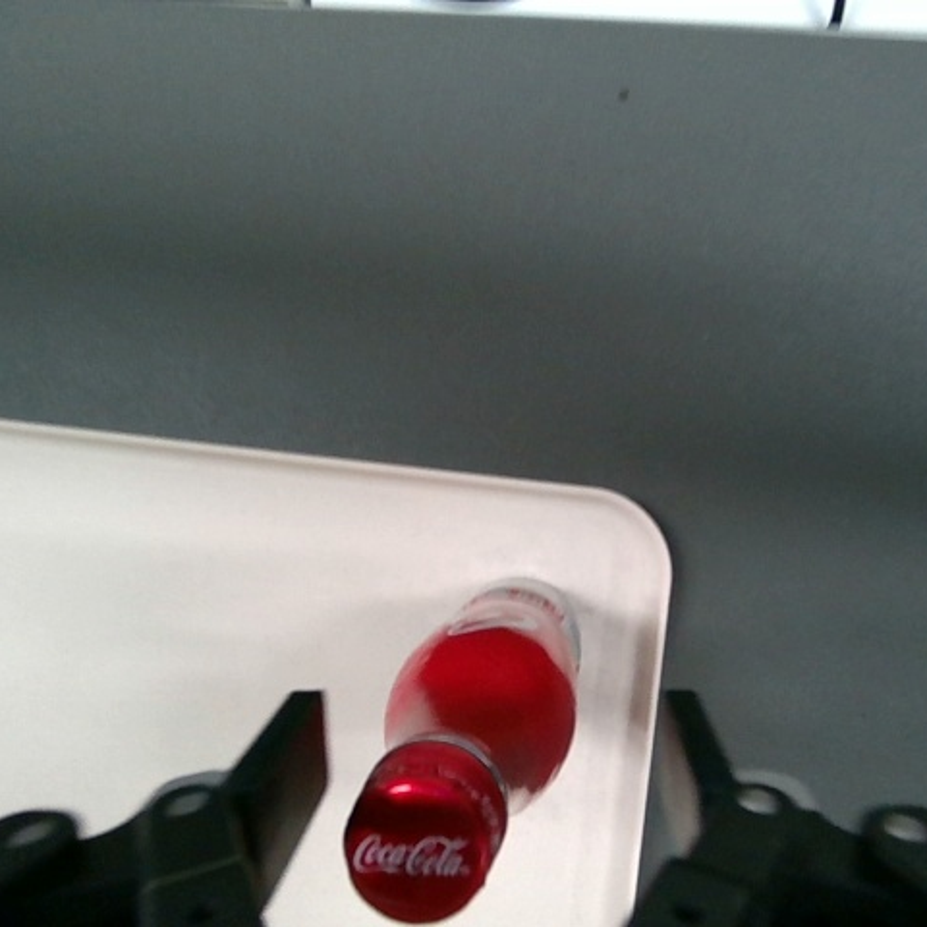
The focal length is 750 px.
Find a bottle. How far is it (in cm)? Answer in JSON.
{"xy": [483, 698], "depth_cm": 18.8}
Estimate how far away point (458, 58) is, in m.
0.338
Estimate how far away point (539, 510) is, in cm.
32.3
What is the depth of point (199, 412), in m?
0.335
